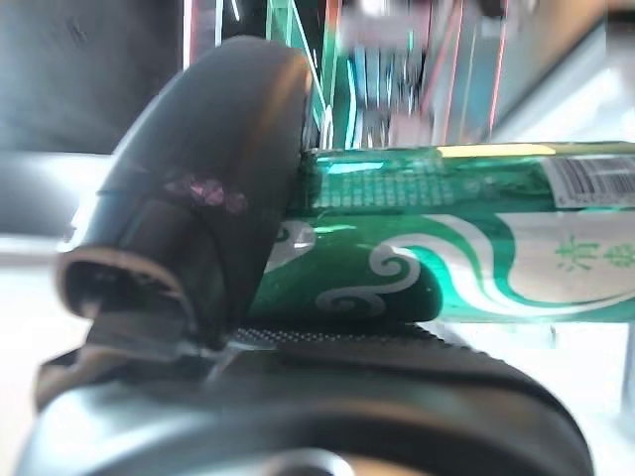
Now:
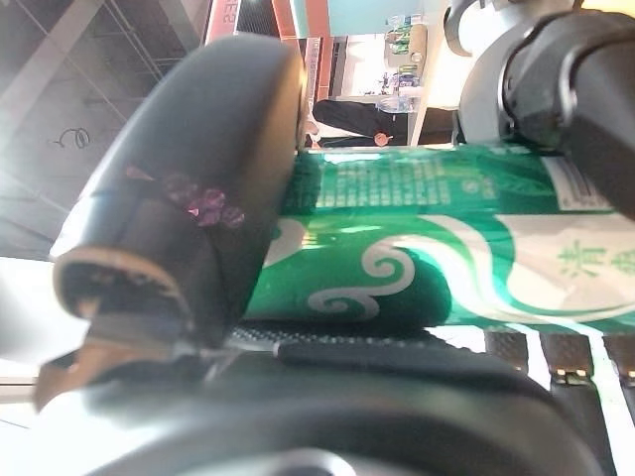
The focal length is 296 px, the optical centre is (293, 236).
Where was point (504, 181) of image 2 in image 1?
moved
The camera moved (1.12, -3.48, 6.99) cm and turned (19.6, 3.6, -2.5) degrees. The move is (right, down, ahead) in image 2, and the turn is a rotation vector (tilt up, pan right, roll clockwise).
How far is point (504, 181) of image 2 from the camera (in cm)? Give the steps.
Match in image 1: it moved, so can't triangulate
Depth by eye: about 8.0 cm
